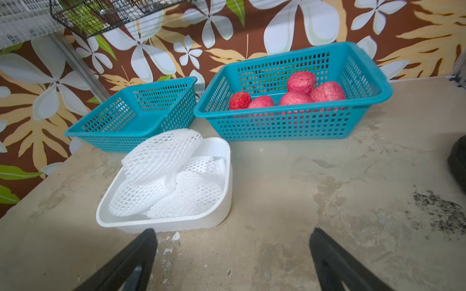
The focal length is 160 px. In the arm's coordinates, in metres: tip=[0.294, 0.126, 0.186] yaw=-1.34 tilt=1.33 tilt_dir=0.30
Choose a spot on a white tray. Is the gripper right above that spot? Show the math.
White tray: at (214, 147)
Where the gripper would land: below the picture
Error right in the picture ≈ -0.073 m
Error up in the picture ≈ 0.223 m
Picture right, in the arm's axes = (cos(yaw), sin(yaw)) = (cos(-1.34), sin(-1.34)) = (0.229, -0.973)
Picture up, in the arm's axes = (-sin(yaw), cos(yaw)) = (0.973, 0.229)
Move = error right × picture right + error up × picture up = -0.073 × (0.229, -0.973) + 0.223 × (0.973, 0.229) = (0.200, 0.122) m
Goal = tip + move = (0.294, 0.126) + (0.200, 0.122) = (0.494, 0.248) m
Distance to move = √(0.200² + 0.122²) = 0.234 m
Lined up (within 0.02 m)? 0.234 ≥ 0.02, so no
